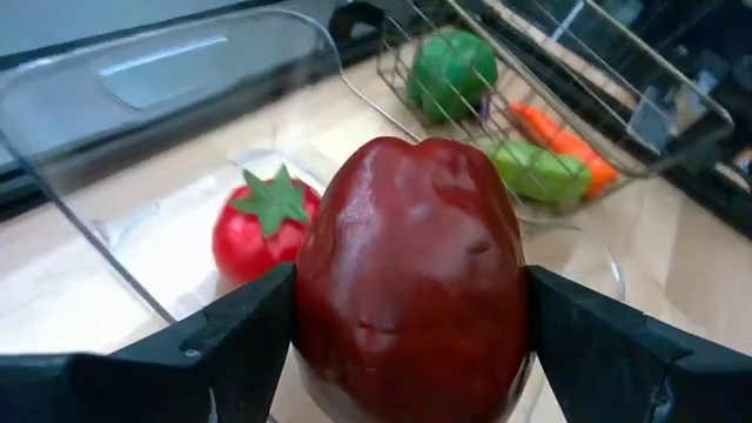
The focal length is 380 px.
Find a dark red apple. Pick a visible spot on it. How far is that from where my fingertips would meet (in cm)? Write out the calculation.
Where the fingertips would meet: pixel (415, 281), depth ≈ 11.0 cm
Dark red apple: pixel (409, 276), depth ≈ 8.3 cm
Forward = object depth - fingertip depth = 8.3 - 11.0 = -2.7 cm
Right of the fingertips ≈ -0.4 cm
Down from the fingertips ≈ -0.6 cm
Total distance = √(forward² + right² + down²) = √((-2.7)² + (-0.4)² + (-0.6)²) = 2.8 cm
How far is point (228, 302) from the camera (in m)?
0.077
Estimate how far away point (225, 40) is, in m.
0.346
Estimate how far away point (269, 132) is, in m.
0.316
